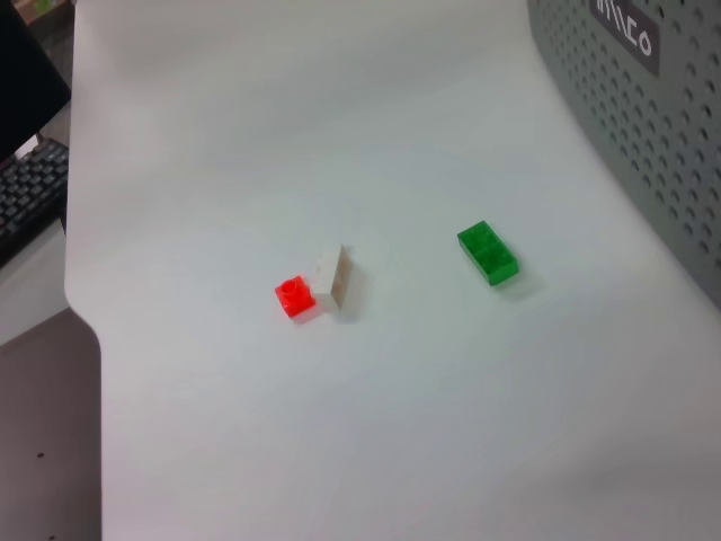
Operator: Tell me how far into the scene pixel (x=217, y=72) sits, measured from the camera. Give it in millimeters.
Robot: 508 millimeters.
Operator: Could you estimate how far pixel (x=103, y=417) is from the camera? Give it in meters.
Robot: 0.348 meters.
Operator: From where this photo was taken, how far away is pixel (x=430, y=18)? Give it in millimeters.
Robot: 471 millimeters.
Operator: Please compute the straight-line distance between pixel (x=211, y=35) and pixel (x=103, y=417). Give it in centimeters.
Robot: 32.6 centimeters.
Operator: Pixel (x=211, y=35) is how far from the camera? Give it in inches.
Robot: 21.4 inches.
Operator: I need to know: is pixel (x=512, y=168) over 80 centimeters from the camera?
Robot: No.
